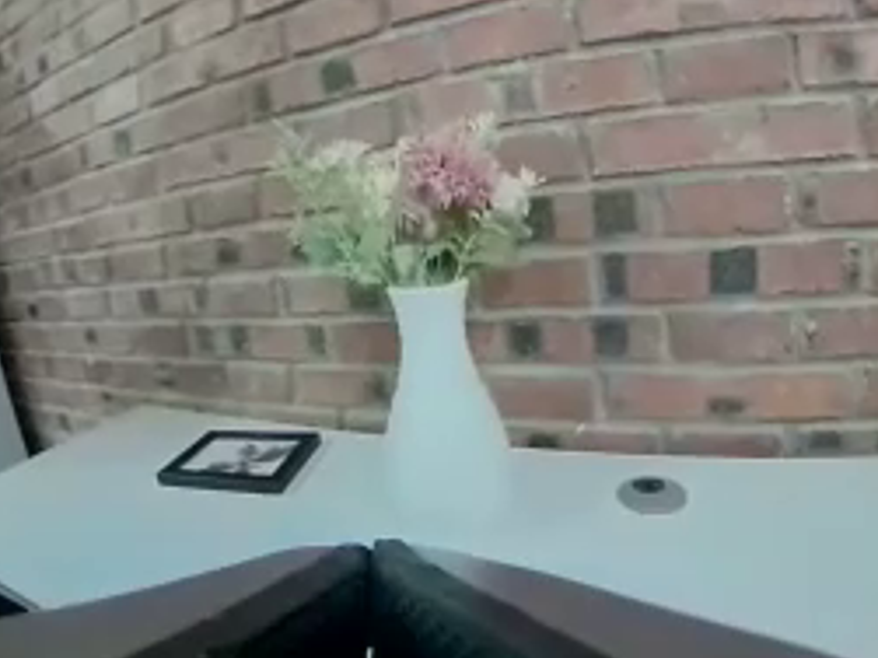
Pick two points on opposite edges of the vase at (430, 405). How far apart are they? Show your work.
Actual size: about 7.5 cm
Opposite edges: (392, 409), (490, 399)
Apparent size = sqrt((490 - 392)^2 + (409 - 399)^2) = 99 px
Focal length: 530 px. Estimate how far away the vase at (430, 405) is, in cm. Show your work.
Distance from the camera = focal length * actual size / apparent size = 530 * 7.5 / 99 = 40.2 cm
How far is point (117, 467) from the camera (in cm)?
61.2
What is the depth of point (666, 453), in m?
0.481
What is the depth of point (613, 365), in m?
0.490
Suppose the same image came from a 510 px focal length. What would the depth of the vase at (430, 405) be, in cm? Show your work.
Distance from the camera = focal length * actual size / apparent size = 510 * 7.5 / 99 = 38.6 cm
